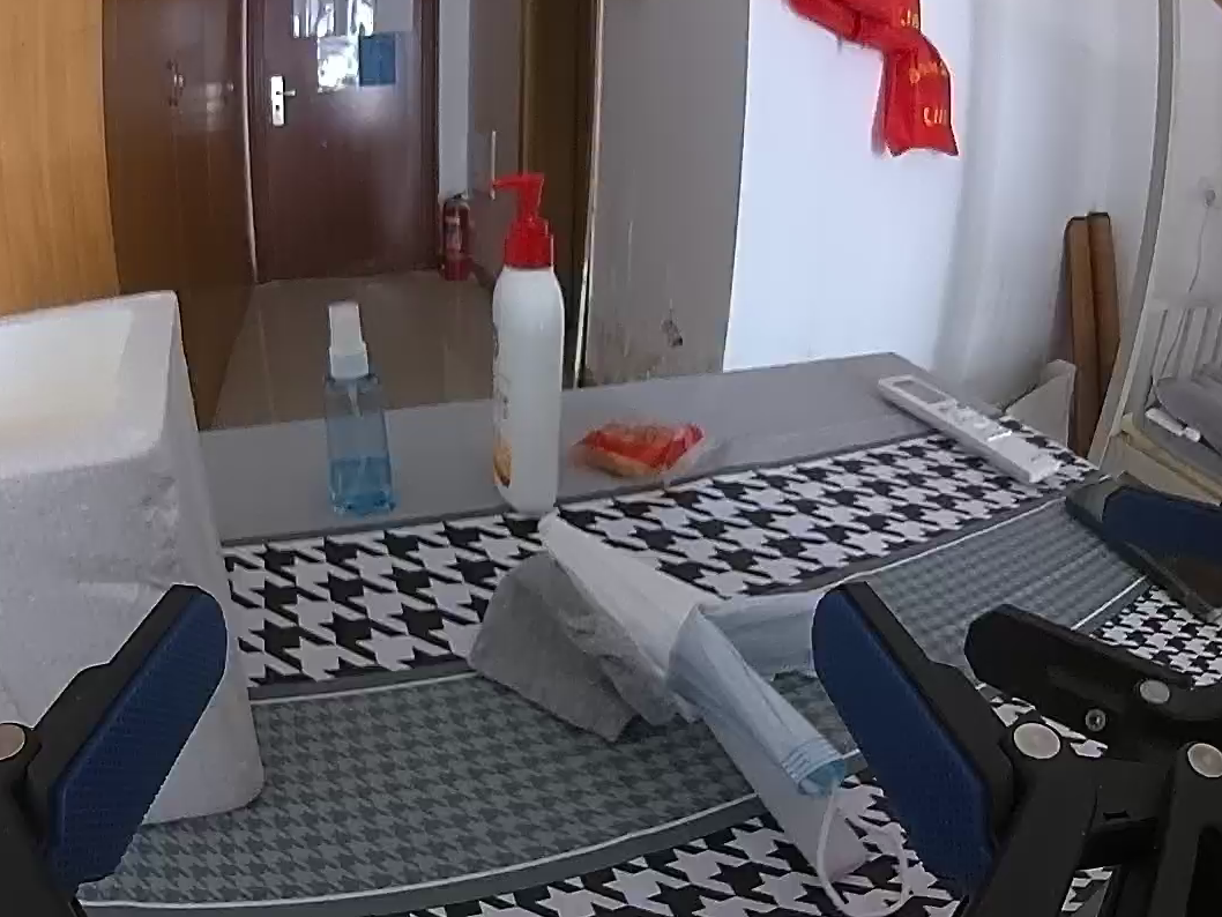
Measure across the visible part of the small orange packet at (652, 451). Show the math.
Actual size ≈ 8.2 cm
Endpoints: (576, 451), (697, 451)
Apparent size = 697 − 576 = 121 px
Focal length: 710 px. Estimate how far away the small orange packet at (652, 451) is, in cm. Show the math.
Depth = focal length × actual size / apparent size = 710 × 8.2 / 121 = 48.1 cm
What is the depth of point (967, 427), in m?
0.500
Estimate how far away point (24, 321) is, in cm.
27.5
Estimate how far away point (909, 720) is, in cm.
7.4
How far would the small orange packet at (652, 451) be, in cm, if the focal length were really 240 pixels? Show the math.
Depth = focal length × actual size / apparent size = 240 × 8.2 / 121 = 16.3 cm
